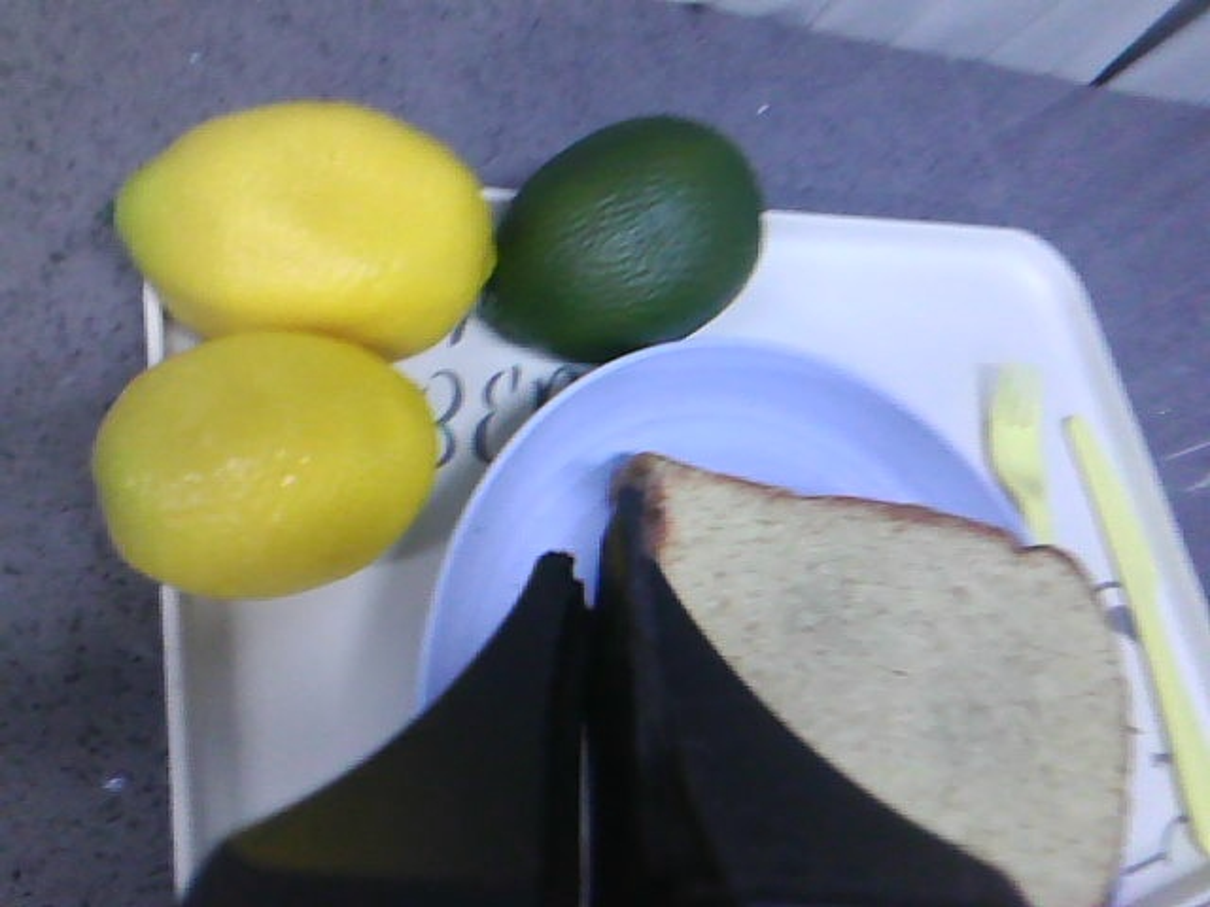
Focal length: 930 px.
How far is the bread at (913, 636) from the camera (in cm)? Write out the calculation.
Physical size ~ 15.3 cm
Edge pixels: (646, 454), (1126, 781)
Size in the image = sqrt((1126 - 646)**2 + (781 - 454)**2) = 581 px
Distance = focal length * physical size / size in the image = 930 * 15.3 / 581 = 24.5 cm
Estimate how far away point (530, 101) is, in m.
0.318
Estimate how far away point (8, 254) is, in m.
0.221
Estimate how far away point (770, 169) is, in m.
0.370
